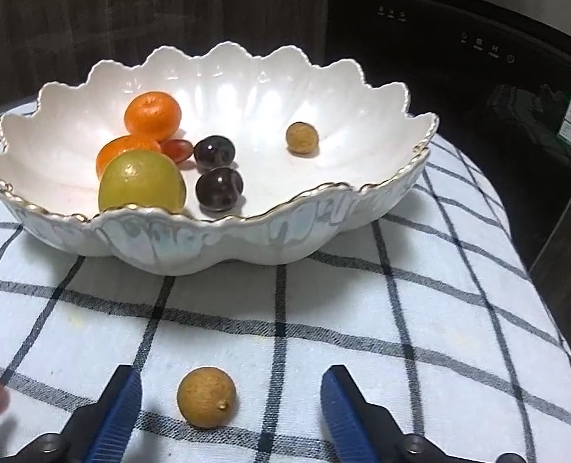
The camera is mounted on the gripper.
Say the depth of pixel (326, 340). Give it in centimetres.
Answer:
Estimated at 16.0 centimetres.
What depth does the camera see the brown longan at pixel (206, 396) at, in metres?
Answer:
About 0.116 metres from the camera.
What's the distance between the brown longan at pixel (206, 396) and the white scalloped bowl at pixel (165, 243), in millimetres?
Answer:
Approximately 56 millimetres.
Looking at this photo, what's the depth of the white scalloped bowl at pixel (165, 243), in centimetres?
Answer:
12.4 centimetres or so.
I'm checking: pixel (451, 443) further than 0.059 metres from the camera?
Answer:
Yes
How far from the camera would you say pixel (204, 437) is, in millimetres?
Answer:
Around 118 millimetres.
